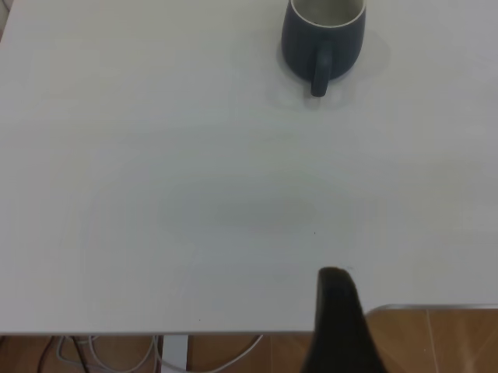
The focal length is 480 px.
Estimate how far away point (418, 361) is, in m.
1.216
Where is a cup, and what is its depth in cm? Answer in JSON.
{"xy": [324, 30], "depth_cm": 46.7}
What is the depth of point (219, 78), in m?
0.533
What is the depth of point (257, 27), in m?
0.563
